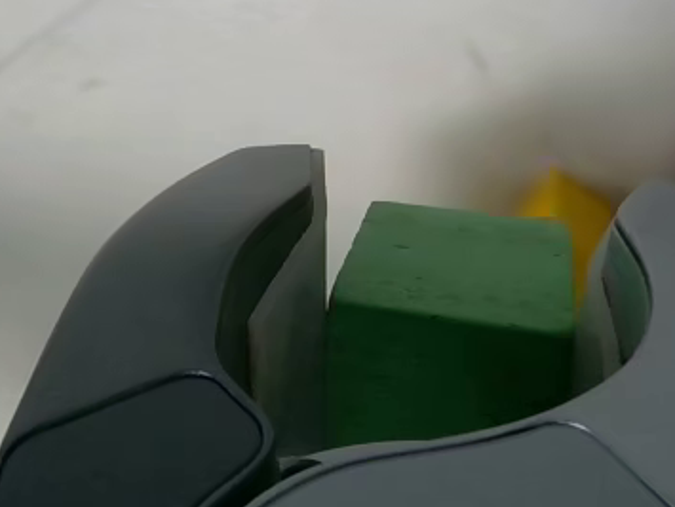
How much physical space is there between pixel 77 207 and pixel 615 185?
0.171 metres

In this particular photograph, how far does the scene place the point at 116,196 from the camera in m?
0.245

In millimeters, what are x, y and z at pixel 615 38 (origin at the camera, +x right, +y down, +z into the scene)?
(67, -52, 182)

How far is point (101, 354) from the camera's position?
78 mm

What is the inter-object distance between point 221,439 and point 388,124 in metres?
0.151

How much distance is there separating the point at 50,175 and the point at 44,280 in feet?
0.151

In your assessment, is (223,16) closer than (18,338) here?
Yes

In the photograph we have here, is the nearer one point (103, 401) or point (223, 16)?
point (103, 401)

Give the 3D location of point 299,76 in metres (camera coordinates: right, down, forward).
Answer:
(-0.011, -0.050, 0.208)

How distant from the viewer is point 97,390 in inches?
2.93

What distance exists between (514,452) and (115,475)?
35 mm

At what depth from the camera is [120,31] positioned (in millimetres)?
215

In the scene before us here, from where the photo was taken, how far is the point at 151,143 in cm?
23.1

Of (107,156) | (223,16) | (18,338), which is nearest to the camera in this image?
(223,16)

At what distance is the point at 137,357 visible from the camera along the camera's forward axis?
0.078 meters

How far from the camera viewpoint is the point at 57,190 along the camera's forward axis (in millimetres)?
251

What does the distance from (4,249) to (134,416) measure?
0.226 meters

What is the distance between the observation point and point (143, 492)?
6.5cm

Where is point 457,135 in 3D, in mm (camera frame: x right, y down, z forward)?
(32, -32, 205)

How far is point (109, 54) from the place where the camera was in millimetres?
220

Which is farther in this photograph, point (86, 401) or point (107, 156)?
point (107, 156)

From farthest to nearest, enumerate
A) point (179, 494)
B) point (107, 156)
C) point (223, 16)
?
point (107, 156) > point (223, 16) > point (179, 494)
